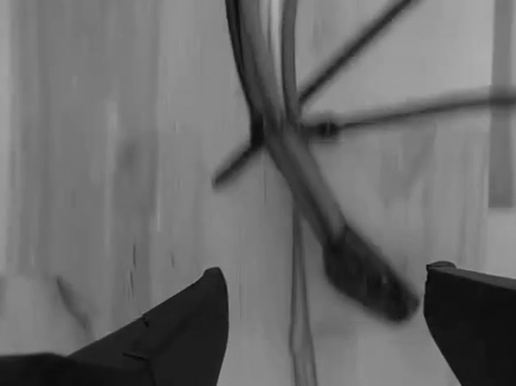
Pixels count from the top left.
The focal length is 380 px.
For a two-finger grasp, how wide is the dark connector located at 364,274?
0.7 inches.
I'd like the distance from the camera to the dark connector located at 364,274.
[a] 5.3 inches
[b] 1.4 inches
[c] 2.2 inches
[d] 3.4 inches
[a]
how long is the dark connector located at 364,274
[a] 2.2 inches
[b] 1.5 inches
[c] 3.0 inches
[b]
